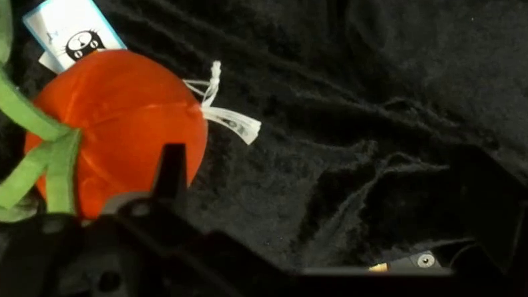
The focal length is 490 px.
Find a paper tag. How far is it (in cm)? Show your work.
Position in the image: (69, 26)
Edges: (46, 52), (101, 13)
Apparent size = √((101 - 46)² + (52 - 13)²) = 67 px
True size ≈ 3.3 cm
Distance from the camera = focal length × true size / apparent size = 490 × 3.3 / 67 = 24.1 cm
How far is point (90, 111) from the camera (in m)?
0.19
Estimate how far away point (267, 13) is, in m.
0.24
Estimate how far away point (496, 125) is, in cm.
26.2
